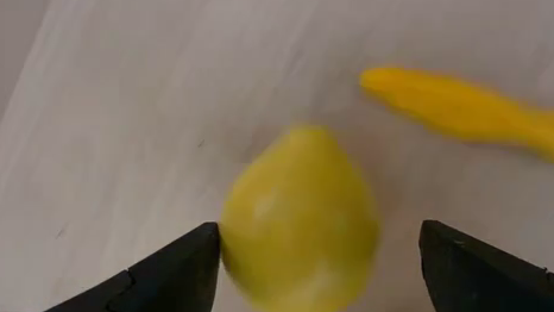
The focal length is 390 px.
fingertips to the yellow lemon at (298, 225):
0.014 m.
